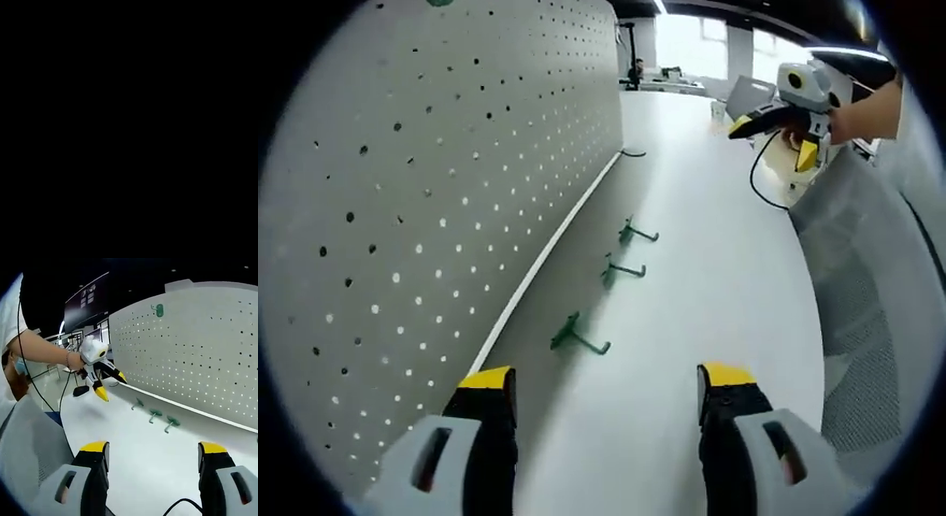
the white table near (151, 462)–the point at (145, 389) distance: 31 cm
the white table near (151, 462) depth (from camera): 20 cm
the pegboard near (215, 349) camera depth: 20 cm
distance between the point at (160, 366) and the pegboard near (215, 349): 19 cm
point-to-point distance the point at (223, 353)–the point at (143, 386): 34 cm
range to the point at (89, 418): 37 cm
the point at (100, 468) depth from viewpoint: 7 cm
